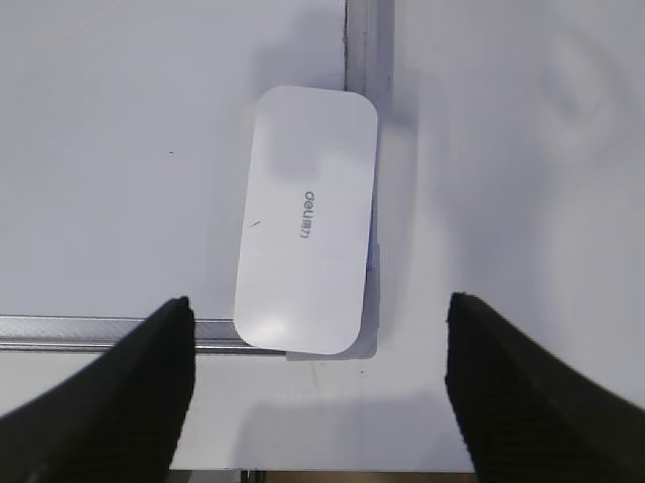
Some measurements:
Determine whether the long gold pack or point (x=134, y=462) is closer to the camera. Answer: no long gold pack in this image
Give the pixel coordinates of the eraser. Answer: (x=307, y=216)
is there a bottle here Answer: no
